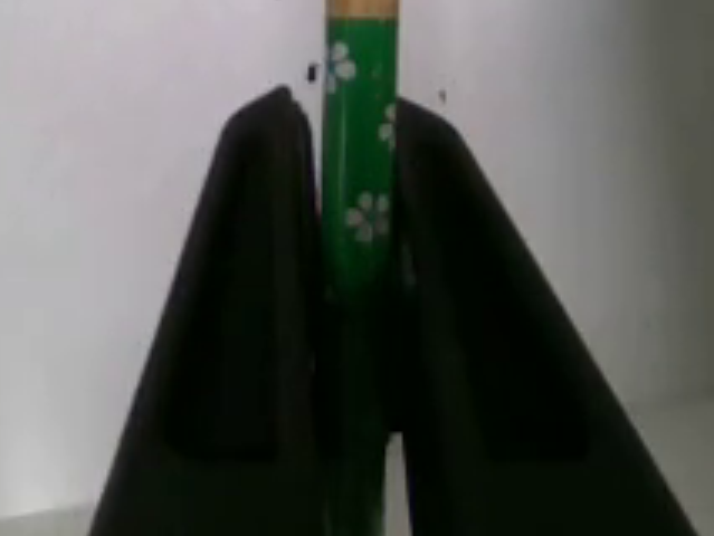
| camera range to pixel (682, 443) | 254 mm |
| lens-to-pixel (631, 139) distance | 271 mm |
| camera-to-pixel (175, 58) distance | 252 mm |
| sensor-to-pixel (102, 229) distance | 256 mm |
